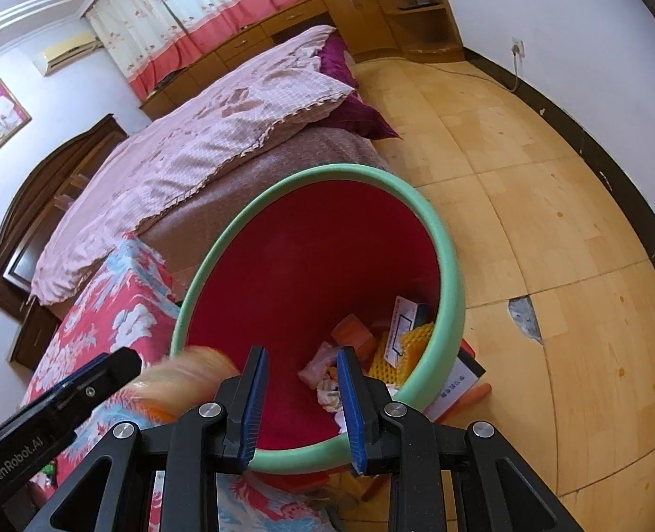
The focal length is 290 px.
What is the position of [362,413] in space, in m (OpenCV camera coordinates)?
(0.011, 0.042, 0.076)

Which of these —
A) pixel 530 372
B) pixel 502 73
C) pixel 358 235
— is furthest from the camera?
pixel 502 73

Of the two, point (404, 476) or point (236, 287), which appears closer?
point (404, 476)

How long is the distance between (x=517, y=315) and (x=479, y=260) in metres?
0.19

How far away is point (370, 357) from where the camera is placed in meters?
0.39

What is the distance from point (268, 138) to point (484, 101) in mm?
1261

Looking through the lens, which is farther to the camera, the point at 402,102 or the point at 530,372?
the point at 402,102

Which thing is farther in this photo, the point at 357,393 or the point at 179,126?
the point at 179,126

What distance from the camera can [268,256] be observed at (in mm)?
313

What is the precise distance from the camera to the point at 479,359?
1.911 ft

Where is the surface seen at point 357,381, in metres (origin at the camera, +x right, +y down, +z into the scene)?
(0.010, 0.039, 0.093)

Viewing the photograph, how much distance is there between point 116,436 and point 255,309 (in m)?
0.27

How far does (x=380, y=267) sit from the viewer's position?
1.088 ft

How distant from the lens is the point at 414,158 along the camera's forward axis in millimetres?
1084

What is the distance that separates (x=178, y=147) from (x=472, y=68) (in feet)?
5.99

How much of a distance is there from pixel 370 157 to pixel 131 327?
1.773ft

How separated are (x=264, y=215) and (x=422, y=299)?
0.656 ft

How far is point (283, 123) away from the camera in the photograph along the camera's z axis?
51.1cm

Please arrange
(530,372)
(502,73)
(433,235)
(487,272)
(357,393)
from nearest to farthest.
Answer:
(357,393), (433,235), (530,372), (487,272), (502,73)

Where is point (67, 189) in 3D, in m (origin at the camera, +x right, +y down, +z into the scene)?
(-2.029, -0.652, 1.566)

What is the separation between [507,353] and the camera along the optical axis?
0.56 meters

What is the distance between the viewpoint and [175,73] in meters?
2.28

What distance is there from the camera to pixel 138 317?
240 mm
